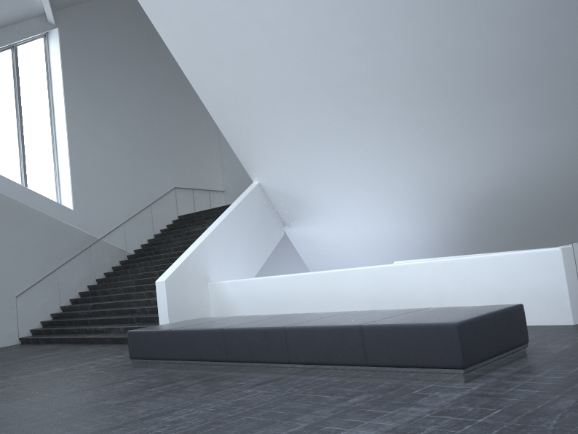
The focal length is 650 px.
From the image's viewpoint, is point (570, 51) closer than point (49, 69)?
Yes

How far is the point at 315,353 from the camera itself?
742 cm

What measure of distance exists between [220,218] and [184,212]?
913cm

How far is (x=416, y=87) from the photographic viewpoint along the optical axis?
38.2ft

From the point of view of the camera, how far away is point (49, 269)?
18783mm

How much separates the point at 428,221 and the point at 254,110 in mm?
4909

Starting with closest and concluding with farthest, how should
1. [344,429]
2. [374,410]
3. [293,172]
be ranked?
[344,429] → [374,410] → [293,172]

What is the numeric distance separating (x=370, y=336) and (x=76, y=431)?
305 cm

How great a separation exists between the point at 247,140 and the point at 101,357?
703 centimetres

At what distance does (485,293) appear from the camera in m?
10.0

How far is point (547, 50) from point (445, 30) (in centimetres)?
156

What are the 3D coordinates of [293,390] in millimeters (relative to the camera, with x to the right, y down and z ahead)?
(49, 1802, 6780)

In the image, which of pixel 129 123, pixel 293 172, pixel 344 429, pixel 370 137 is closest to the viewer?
pixel 344 429

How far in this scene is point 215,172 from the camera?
88.9 ft

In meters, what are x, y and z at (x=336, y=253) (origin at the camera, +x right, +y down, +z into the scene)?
(1.47, 1.13, 19.95)

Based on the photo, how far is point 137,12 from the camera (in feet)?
78.5

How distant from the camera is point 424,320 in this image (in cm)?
676

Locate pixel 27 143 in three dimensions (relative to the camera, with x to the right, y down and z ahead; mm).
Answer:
(-7923, -2238, 19421)

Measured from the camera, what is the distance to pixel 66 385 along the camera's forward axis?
8.99 meters

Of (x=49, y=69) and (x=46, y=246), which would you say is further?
(x=49, y=69)

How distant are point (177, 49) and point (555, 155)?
8.43 metres

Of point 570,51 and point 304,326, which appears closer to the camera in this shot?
point 304,326

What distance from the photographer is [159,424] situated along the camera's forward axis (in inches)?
235
